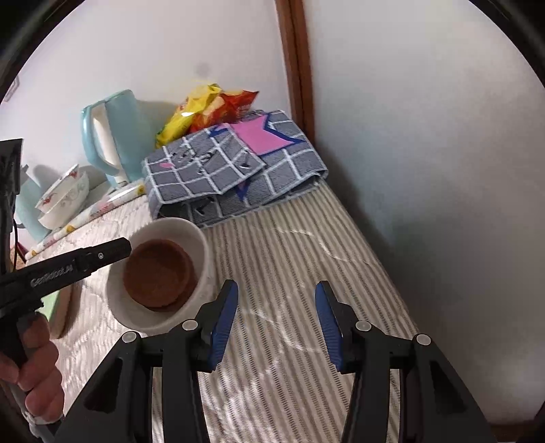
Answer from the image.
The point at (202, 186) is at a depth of 0.267 m.
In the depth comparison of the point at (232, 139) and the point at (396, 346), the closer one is the point at (396, 346).
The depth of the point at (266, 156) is 0.293 m.
